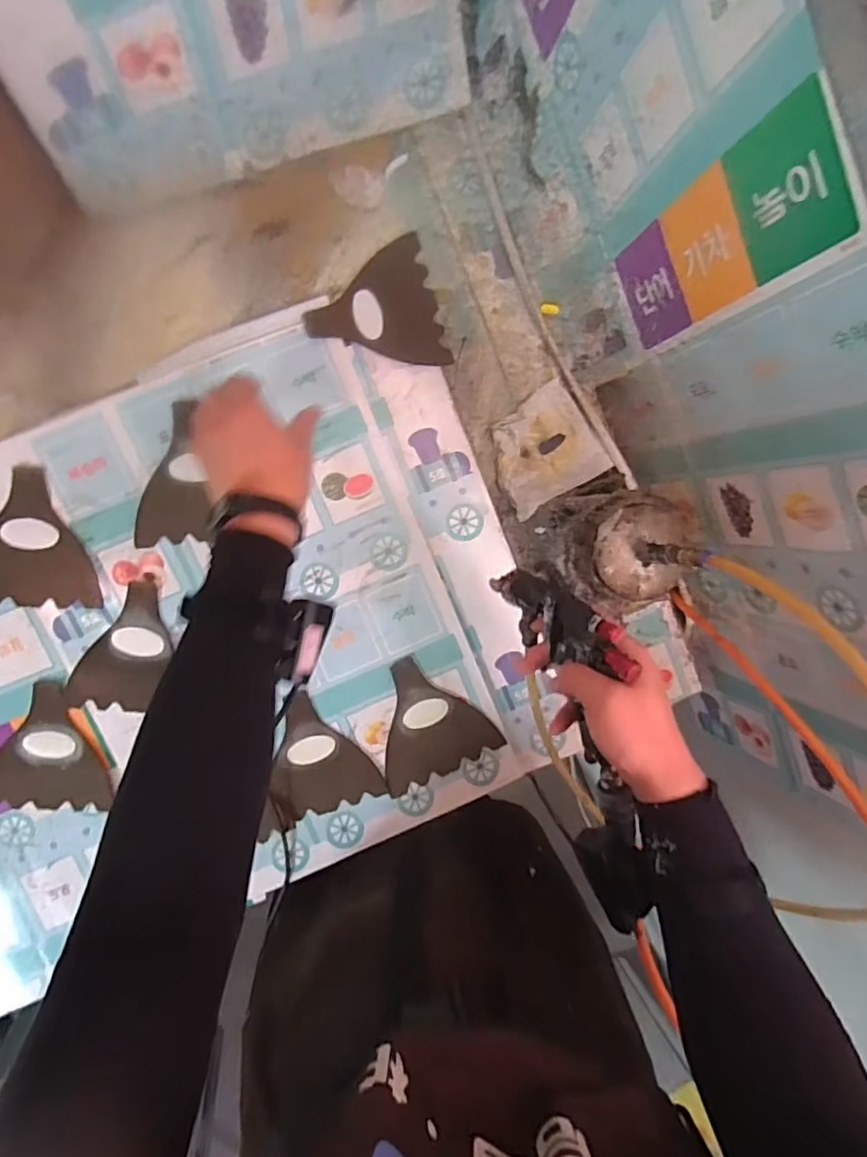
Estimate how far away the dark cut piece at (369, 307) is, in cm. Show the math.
Edge pixels: (304, 327), (443, 327)
Real size ~ 13.9 cm
Size in the image = 443 - 304 = 139 px
Focal length ~ 560 px
Depth = focal length * real size / size in the image = 560 * 13.9 / 139 = 56.0 cm
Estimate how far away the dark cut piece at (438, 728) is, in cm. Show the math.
Edge pixels: (407, 656), (407, 794)
Real size ~ 14.7 cm
Size in the image = 794 - 656 = 138 px
Depth = focal length * real size / size in the image = 560 * 14.7 / 138 = 59.7 cm
